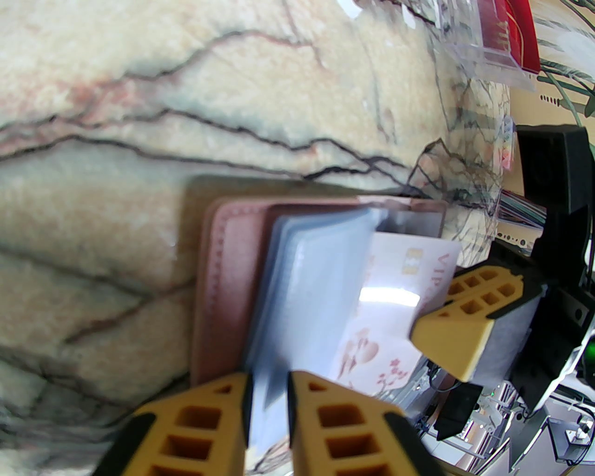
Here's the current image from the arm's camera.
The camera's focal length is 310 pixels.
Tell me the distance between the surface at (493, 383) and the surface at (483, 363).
26 mm
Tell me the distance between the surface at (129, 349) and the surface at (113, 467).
33 mm
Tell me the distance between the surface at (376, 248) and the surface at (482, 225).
343 mm
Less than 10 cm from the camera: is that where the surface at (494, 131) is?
nope
